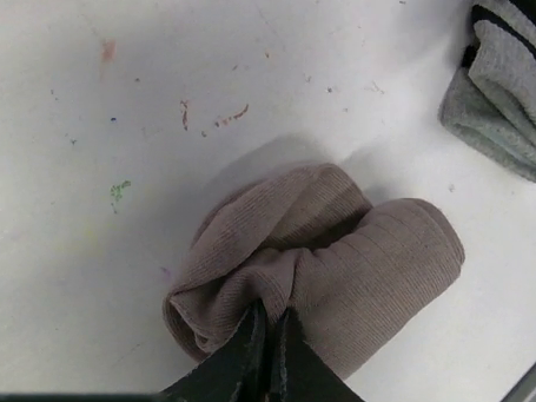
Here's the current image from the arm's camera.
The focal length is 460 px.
Q: After a left-right flip of the image, is the grey sock at (505, 105) to the left or right of the taupe sock at (299, 241)?
A: left
Q: Between saying the grey sock at (505, 105) is on the photo's right and saying it is on the photo's left, which is the mistake, the first or the second?
A: the second
Q: Going from the bottom of the image toward the top, which do you get to later: the taupe sock at (299, 241) or the grey sock at (505, 105)?
A: the grey sock
